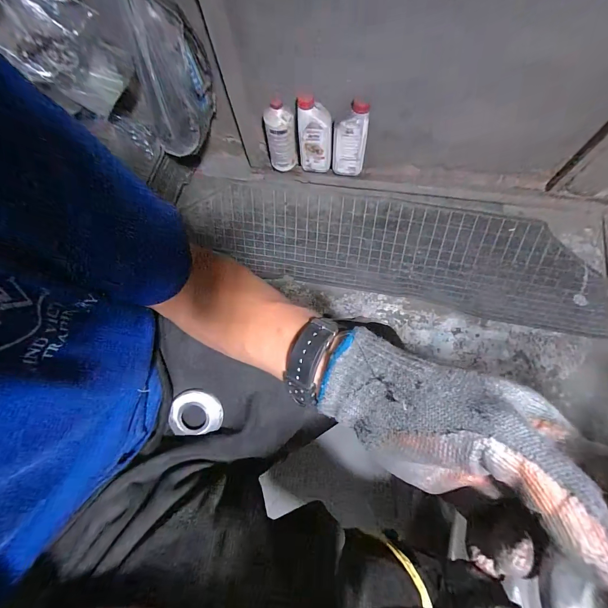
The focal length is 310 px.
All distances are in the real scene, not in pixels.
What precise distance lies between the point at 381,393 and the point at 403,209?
37.76 inches

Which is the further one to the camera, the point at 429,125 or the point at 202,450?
the point at 429,125

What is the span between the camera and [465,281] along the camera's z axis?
37.00 inches

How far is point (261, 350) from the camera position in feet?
0.826

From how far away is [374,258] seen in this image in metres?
0.989

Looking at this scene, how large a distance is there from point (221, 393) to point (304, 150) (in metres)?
0.821

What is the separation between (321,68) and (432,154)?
0.422 m

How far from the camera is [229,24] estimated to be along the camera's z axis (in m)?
0.751

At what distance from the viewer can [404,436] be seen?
16.1 centimetres

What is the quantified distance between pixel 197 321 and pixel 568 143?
3.581ft

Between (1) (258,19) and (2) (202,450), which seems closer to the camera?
(2) (202,450)

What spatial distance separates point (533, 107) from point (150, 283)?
40.39 inches

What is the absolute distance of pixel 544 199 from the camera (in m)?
0.979

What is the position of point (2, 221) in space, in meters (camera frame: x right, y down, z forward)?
(-0.211, -0.057, 0.221)

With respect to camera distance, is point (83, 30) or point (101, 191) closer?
point (101, 191)

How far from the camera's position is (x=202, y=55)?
32.06 inches

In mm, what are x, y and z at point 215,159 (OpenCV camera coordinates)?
(-315, -516, 1124)

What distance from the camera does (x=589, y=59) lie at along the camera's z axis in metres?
0.668

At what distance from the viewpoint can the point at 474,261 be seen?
96.0cm

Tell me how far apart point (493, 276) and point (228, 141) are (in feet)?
3.180

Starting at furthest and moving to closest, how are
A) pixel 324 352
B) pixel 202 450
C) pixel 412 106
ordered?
pixel 412 106
pixel 202 450
pixel 324 352

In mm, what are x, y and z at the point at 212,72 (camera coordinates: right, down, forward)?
(-249, -629, 857)

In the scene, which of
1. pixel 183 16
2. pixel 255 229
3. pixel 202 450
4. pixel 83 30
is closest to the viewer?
pixel 202 450
